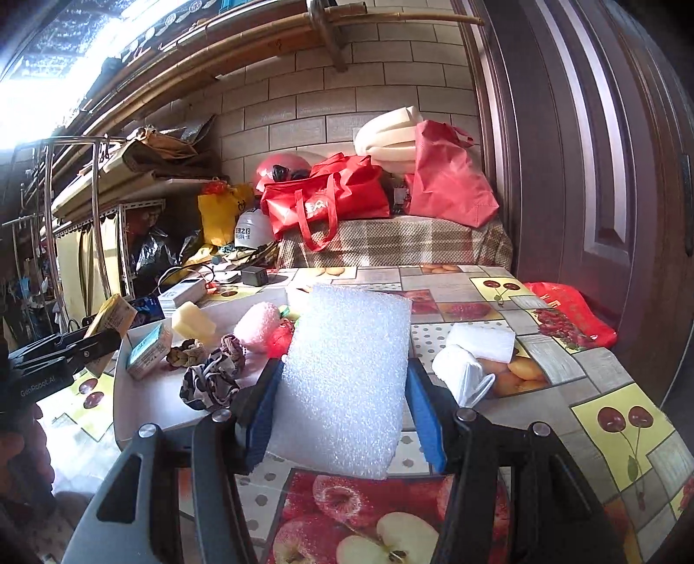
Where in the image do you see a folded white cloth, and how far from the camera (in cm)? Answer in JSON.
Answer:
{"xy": [460, 369], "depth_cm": 21.4}

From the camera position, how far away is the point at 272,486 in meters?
0.148

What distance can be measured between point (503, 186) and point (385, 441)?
0.865 meters

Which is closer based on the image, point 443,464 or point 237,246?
point 443,464

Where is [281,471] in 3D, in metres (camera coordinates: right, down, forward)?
(-0.046, 0.131, 0.162)

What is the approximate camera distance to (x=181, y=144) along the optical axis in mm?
817

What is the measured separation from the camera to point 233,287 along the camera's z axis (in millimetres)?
597

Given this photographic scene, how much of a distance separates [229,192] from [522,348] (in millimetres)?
1029

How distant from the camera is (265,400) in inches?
3.46

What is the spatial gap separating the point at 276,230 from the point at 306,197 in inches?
5.40

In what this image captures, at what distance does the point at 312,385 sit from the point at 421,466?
12.2 centimetres

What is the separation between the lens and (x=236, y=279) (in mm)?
648

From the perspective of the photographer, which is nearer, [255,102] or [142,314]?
[142,314]

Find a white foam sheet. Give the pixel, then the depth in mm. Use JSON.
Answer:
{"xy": [347, 378], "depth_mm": 110}

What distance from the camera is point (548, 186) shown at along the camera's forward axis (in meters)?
0.562

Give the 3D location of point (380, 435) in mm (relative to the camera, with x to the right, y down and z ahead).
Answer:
(15, 57, 97)

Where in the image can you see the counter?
[607, 412]

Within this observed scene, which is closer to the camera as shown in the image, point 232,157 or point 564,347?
point 564,347

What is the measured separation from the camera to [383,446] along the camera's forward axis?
0.094 m

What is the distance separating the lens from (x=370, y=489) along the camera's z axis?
0.477ft
